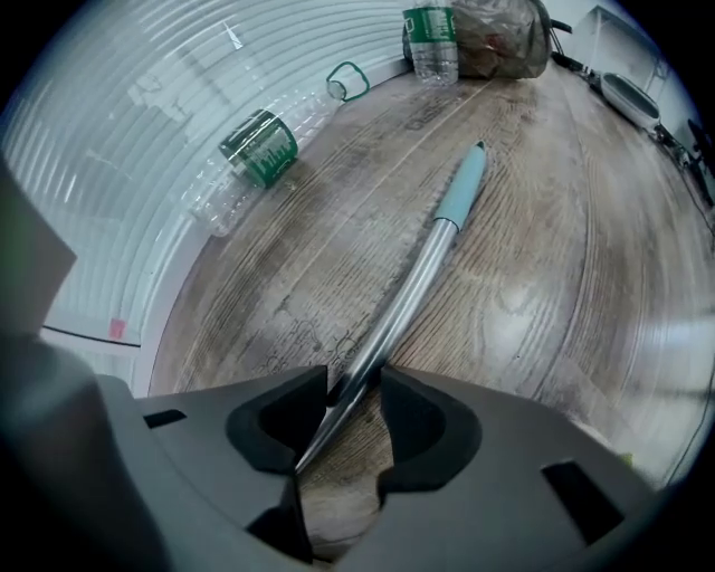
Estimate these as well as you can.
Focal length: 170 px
the point at 238,251 depth: 19.0 centimeters
the point at 406,299 z-depth: 11.2 centimeters
dist the point at 406,299 to the point at 240,259: 19.5 centimeters
which nearer the point at 223,284 vs the point at 322,335: the point at 322,335
depth order the point at 278,235 vs the point at 392,289 - farther: the point at 278,235
the point at 240,259 depth estimate: 18.4 centimeters
Euclidean the point at 238,251–the point at 392,289: 19.7 centimeters
